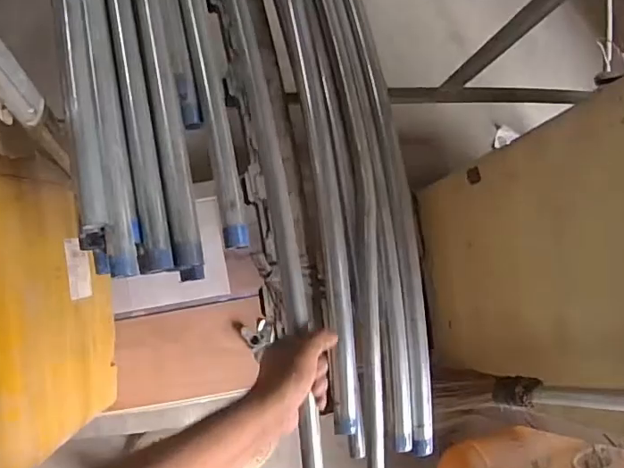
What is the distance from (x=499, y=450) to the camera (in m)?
1.188

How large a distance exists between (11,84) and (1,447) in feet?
1.600

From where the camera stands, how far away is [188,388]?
109.0 cm

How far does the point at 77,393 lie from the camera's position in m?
0.844

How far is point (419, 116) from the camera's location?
1.425 metres

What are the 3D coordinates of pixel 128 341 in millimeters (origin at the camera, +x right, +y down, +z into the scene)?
(-383, 228, 1097)

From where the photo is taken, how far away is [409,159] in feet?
4.649

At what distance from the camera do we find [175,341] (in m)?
1.107

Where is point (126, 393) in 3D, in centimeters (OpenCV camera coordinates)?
(-37.6, 33.4, 105.7)

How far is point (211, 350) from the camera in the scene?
43.41 inches

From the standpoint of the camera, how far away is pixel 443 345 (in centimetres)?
120.6

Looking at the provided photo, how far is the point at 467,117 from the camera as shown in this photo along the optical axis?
147.3cm

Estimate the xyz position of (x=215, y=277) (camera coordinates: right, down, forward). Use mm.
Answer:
(-202, 91, 1142)
